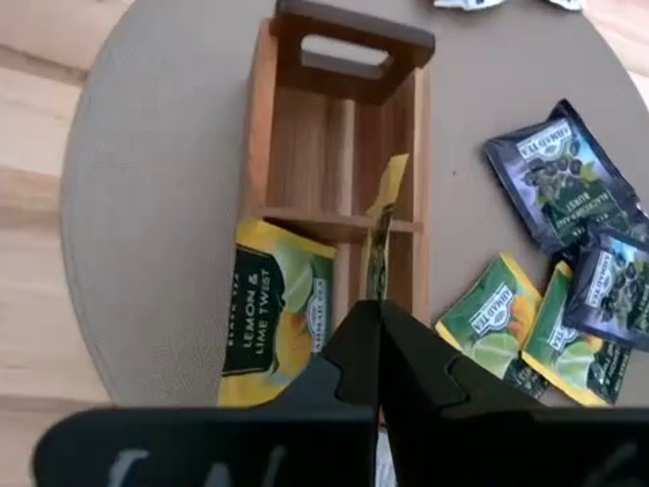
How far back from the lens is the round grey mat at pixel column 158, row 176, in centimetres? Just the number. 20.8
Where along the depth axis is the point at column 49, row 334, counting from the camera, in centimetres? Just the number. 18.6
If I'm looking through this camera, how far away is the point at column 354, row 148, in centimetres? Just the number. 22.9
